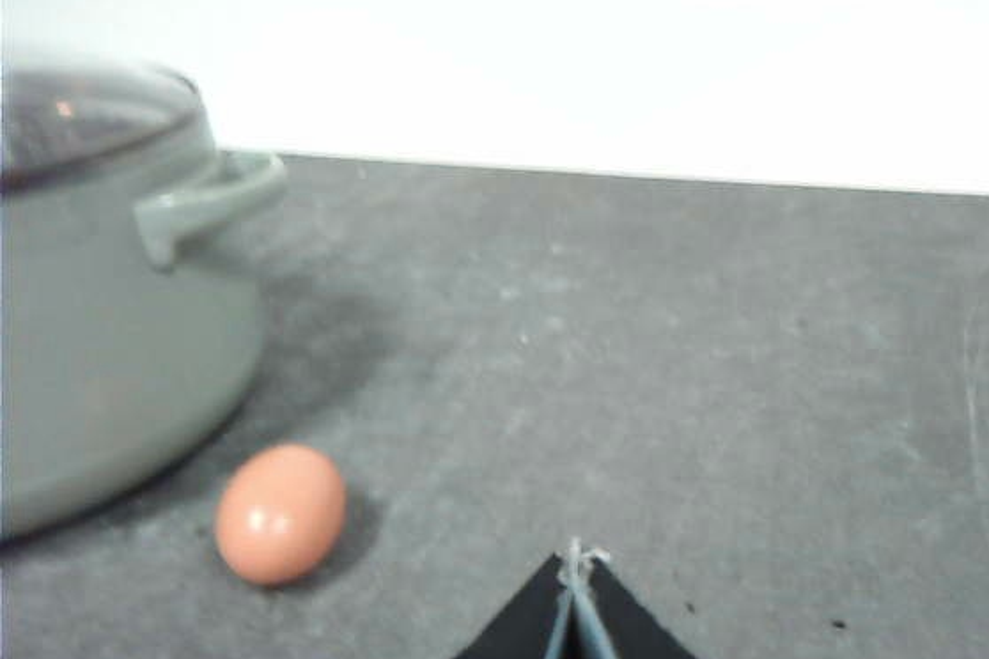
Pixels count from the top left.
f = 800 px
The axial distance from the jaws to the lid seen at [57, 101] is 295 mm.
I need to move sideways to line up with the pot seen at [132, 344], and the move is 165 mm left.
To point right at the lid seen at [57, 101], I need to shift 249 mm left and 75 mm up.
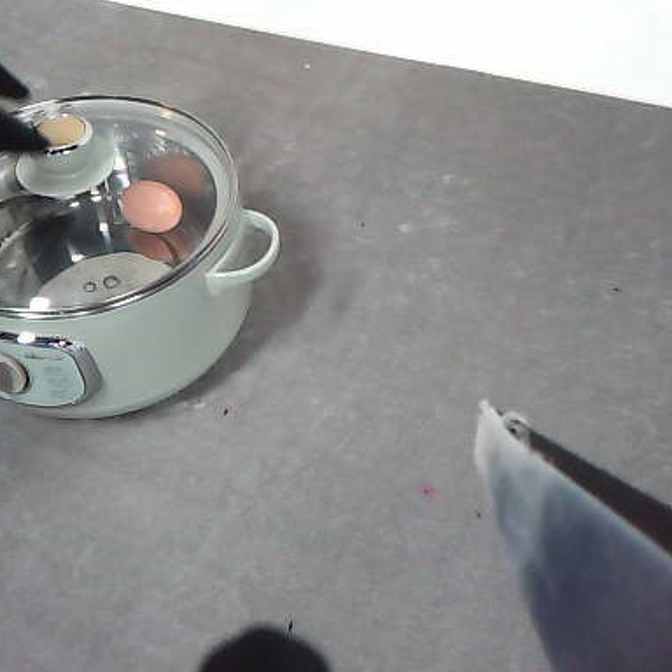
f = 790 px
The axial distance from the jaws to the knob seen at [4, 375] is 361 mm.
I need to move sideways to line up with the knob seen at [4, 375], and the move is 168 mm left.
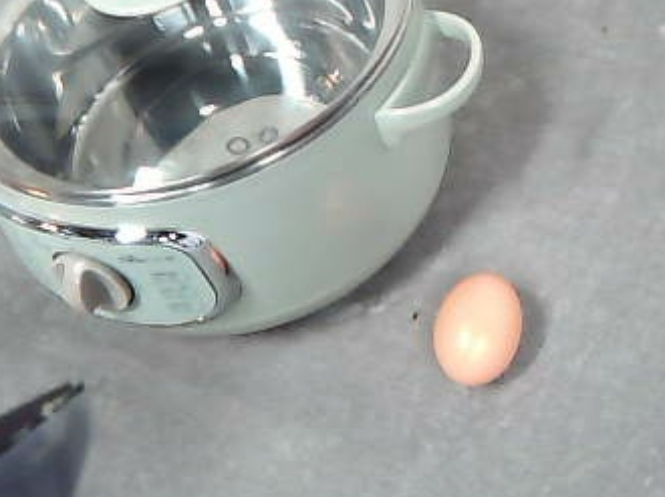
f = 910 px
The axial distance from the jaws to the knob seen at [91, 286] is 267 mm.
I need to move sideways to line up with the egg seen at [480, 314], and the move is 28 mm right.
